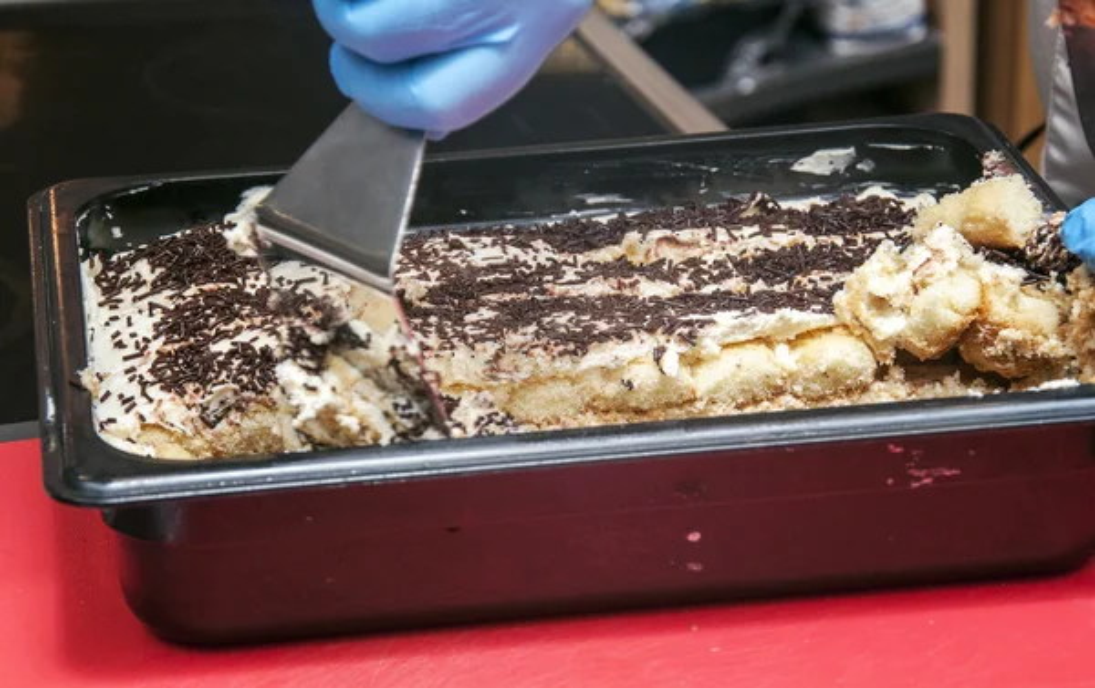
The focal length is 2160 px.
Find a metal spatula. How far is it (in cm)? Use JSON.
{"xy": [351, 208], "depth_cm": 95.7}
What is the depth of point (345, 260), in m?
0.96
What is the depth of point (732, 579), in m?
0.96
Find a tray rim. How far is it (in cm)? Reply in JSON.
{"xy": [495, 451], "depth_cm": 89.9}
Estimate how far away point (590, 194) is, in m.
1.21
